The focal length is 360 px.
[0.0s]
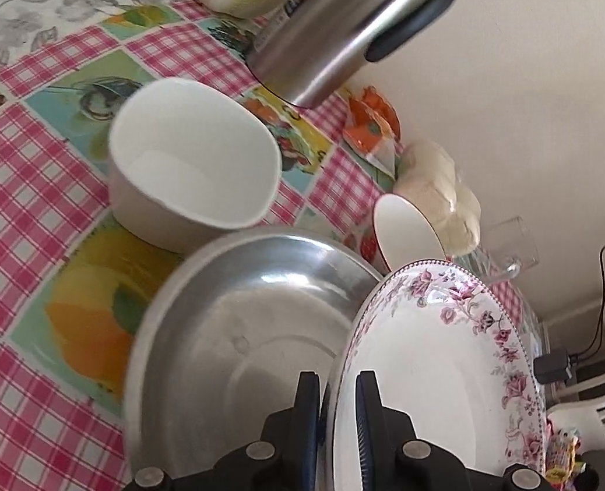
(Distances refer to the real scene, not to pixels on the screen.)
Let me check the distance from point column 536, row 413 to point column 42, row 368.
295 mm
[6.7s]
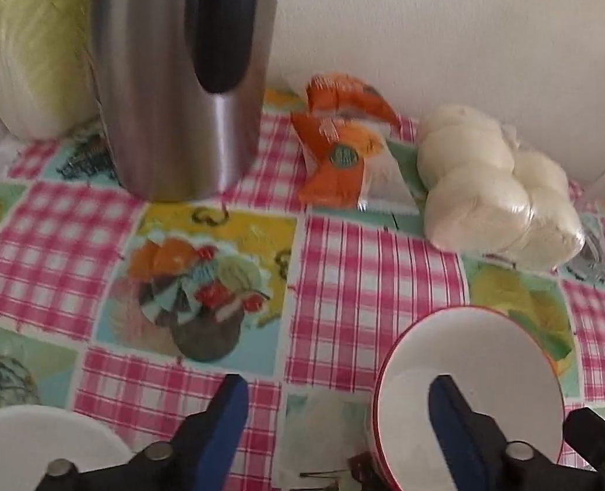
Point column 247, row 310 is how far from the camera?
216 mm
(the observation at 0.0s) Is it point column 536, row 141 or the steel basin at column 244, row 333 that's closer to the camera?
The steel basin at column 244, row 333
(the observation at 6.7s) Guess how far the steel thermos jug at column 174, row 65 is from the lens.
179 mm
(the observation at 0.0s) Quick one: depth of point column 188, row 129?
246 mm
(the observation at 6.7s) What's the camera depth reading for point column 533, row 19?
270 mm
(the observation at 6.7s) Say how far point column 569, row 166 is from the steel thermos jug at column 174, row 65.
518 mm
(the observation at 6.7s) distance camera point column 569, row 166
411 mm
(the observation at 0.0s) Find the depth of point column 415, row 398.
158 mm
